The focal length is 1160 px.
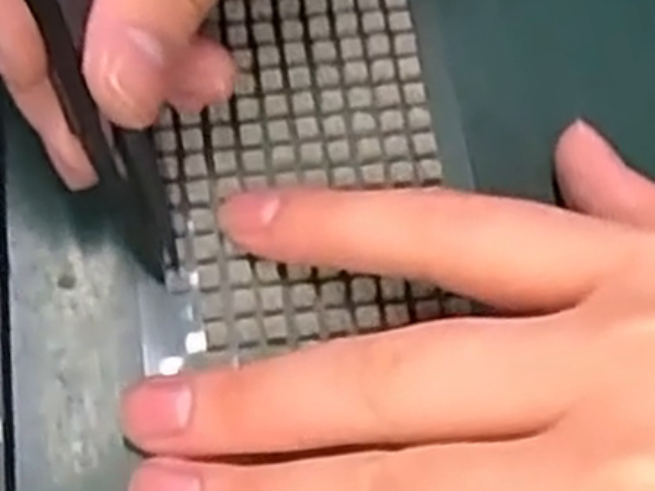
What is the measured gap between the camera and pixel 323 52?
245 millimetres

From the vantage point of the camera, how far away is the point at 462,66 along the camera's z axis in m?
0.25

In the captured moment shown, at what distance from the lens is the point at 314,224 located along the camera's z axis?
0.21m

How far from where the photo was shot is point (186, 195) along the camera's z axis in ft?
0.76

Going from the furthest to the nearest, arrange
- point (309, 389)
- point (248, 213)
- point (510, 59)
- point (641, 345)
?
point (510, 59) → point (248, 213) → point (309, 389) → point (641, 345)

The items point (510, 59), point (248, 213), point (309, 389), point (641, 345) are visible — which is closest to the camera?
point (641, 345)

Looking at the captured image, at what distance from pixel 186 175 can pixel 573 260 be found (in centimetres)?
8.0

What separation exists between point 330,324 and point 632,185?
2.54 inches

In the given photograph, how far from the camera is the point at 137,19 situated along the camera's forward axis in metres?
0.19

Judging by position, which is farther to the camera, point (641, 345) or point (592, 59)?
point (592, 59)

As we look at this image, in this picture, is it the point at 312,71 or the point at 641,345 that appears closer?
the point at 641,345

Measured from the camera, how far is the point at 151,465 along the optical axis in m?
0.21

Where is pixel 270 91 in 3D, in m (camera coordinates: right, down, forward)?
(-0.012, -0.032, 0.241)

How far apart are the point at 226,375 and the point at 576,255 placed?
0.06 m

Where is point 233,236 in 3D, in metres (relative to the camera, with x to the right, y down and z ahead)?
(-0.018, -0.002, 0.223)

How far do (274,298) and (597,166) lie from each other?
6.8 centimetres

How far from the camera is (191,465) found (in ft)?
0.68

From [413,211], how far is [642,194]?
1.96 inches

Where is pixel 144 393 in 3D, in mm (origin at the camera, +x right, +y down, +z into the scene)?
(-33, 27, 210)

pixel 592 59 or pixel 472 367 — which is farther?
pixel 592 59

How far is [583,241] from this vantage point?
195 millimetres

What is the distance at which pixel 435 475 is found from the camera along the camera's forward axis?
0.18 meters

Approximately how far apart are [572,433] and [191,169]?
3.76 inches
